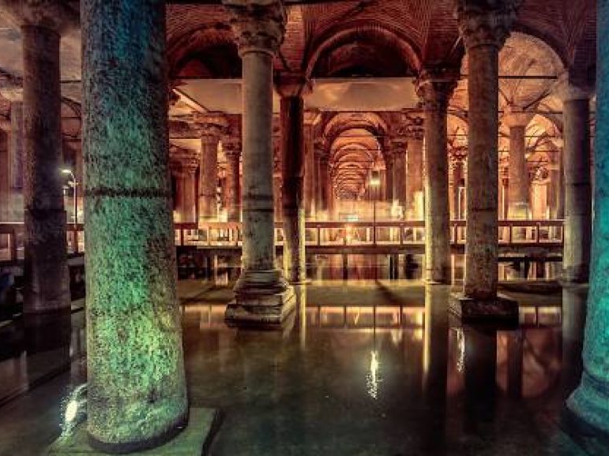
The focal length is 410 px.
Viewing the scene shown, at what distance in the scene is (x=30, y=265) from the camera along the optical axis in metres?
7.00

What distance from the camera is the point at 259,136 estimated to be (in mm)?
6557

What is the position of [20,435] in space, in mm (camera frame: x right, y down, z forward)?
(-2001, 1477, 3057)

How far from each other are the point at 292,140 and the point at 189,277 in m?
4.98

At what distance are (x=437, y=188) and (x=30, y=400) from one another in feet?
25.7

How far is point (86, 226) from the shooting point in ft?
8.00

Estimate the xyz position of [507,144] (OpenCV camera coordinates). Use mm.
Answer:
(11091, -4553, 21313)

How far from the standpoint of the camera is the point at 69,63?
11.4 m

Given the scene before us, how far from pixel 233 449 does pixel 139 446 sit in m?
0.61

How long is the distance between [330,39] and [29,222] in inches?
281

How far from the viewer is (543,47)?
9150 mm

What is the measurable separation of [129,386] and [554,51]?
1072 cm

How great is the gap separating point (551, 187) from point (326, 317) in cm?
1937

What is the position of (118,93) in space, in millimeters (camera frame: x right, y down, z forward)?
(-1020, -746, 2338)

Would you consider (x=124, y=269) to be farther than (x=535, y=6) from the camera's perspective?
No

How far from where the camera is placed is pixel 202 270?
13040mm

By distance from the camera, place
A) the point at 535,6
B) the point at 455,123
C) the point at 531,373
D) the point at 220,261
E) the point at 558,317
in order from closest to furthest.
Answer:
the point at 531,373 < the point at 558,317 < the point at 535,6 < the point at 220,261 < the point at 455,123

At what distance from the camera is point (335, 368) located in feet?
13.6

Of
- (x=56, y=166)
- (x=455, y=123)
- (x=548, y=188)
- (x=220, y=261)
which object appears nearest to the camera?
(x=56, y=166)

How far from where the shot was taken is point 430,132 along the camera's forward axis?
910 cm

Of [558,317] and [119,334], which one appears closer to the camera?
[119,334]

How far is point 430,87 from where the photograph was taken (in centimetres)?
911
